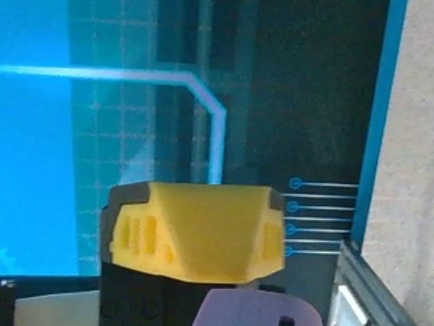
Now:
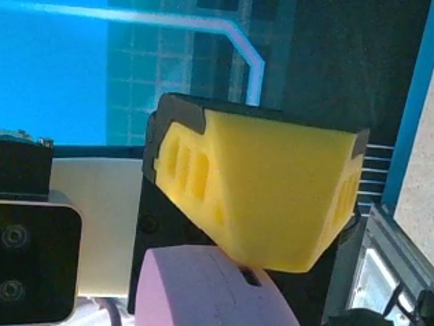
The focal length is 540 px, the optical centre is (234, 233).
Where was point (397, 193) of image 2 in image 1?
[363, 230]
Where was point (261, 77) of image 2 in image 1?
[224, 125]
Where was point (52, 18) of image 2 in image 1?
[16, 78]
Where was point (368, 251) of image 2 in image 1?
[340, 287]
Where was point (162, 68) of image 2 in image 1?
[126, 120]
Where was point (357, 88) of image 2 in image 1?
[318, 131]
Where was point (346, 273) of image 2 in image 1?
[322, 307]
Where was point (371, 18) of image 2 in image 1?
[326, 64]
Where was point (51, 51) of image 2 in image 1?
[16, 110]
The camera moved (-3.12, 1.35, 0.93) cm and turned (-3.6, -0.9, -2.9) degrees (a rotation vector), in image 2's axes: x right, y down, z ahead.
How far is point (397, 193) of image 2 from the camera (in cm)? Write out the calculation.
Match in image 1: (363, 230)
Lens distortion: small
Without the rotation = (363, 230) rotated by (3.6, 0.9, 2.9) degrees = (373, 203)
Parallax in x = 373 - 397 = -24 px
Pixels from centre = 373 - 234 = 139 px
Depth = (focal length * move right - pixels from centre * move ahead) / parallax = (540 * (-3.12) - 139 * 0.93) / (-24) = (-1684.8 - 129.27) / (-24) = -1814.07 / (-24) = 75.6 cm
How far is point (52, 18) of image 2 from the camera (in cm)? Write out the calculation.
Match in image 1: (16, 78)
Lens distortion: small
Without the rotation = (16, 78) rotated by (3.6, 0.9, 2.9) degrees = (30, 31)
Parallax in x = 30 - 52 = -22 px
Pixels from centre = 30 - 234 = -204 px
Depth = (focal length * move right - pixels from centre * move ahead) / parallax = (540 * (-3.12) - (-204) * 0.93) / (-22) = (-1684.8 - (-189.72)) / (-22) = -1495.08 / (-22) = 68.0 cm
